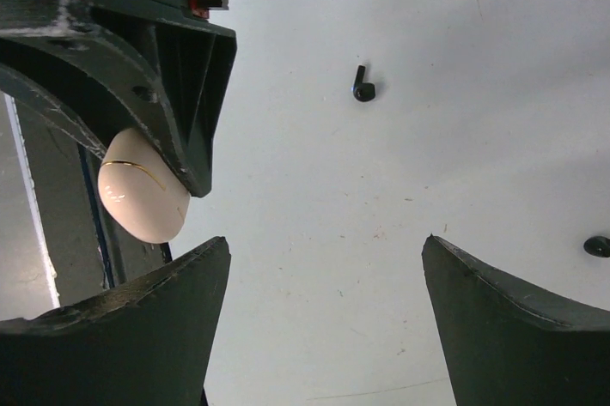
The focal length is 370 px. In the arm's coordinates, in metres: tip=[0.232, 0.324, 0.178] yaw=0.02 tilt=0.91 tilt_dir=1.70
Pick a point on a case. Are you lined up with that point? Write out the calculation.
Case: pixel (143, 200)
Spot straight below the gripper: (354, 225)
Offset right in the picture ≈ -0.073 m
Offset up in the picture ≈ 0.017 m
Picture right, in the arm's axes = (cos(yaw), sin(yaw)) = (cos(0.02), sin(0.02)) = (1.000, 0.020)
Picture up, in the arm's axes = (-sin(yaw), cos(yaw)) = (-0.020, 1.000)
Move = offset right × picture right + offset up × picture up = -0.073 × (1.000, 0.020) + 0.017 × (-0.020, 1.000) = (-0.073, 0.016) m
Target = tip + move = (0.232, 0.324) + (-0.073, 0.016) = (0.159, 0.340) m
Distance to move = √((-0.073)² + 0.016²) = 0.075 m
Lined up (within 0.02 m)? 0.075 ≥ 0.02, so no
